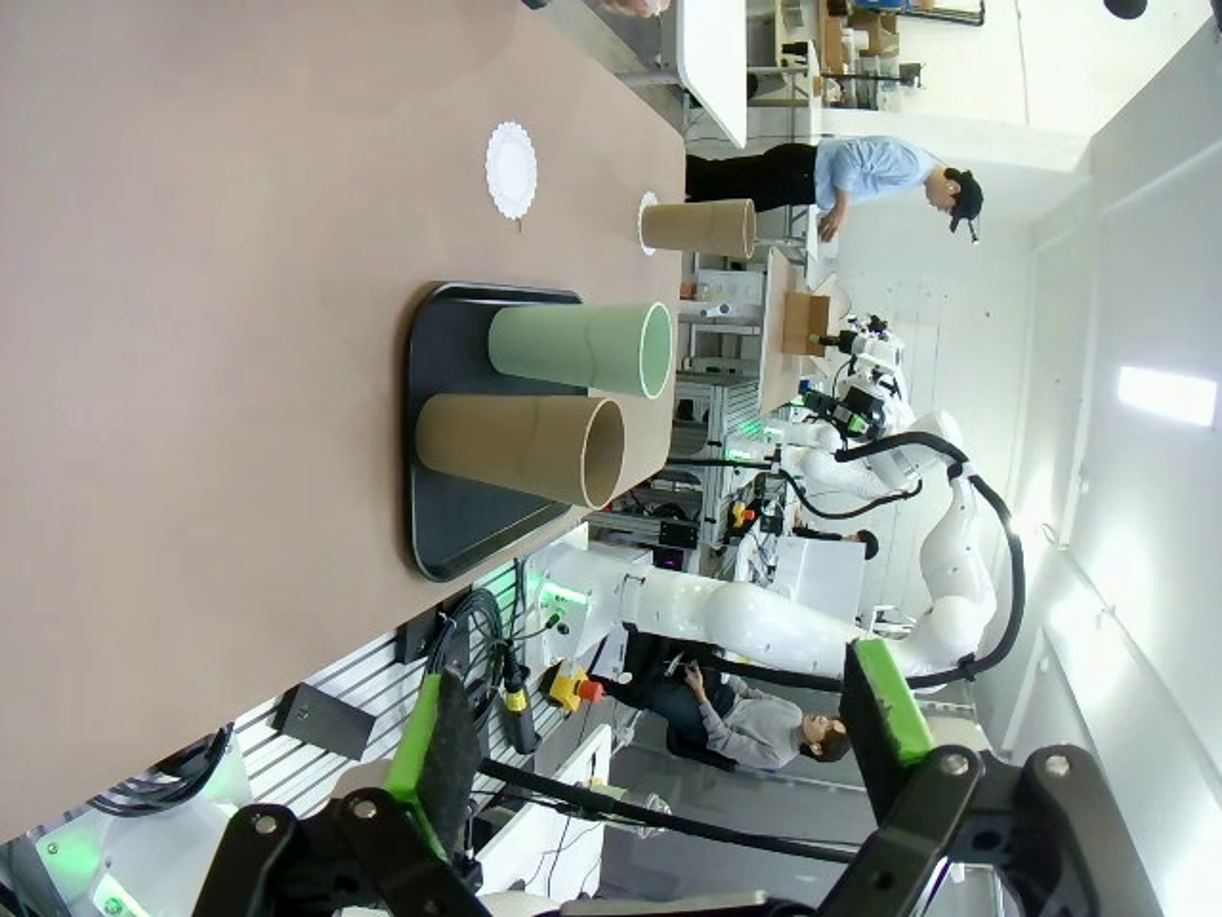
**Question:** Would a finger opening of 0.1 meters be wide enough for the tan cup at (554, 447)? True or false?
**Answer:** True

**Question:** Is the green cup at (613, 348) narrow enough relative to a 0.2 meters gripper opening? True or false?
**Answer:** True

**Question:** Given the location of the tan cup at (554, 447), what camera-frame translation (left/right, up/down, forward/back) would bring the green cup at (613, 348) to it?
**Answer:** 0.043 meters to the left; 0.087 meters down; 0.083 meters back

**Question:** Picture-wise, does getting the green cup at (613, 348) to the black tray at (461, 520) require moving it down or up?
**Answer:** Down

